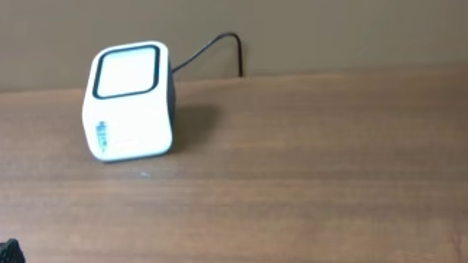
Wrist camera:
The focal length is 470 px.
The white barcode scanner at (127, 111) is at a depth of 47.5 cm.
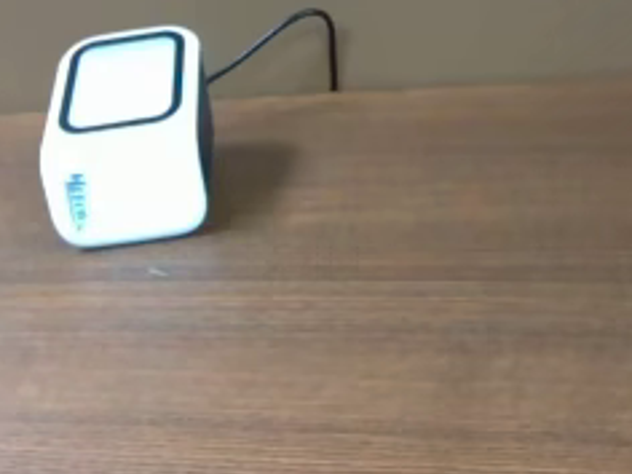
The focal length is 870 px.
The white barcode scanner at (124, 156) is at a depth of 47.5 cm.
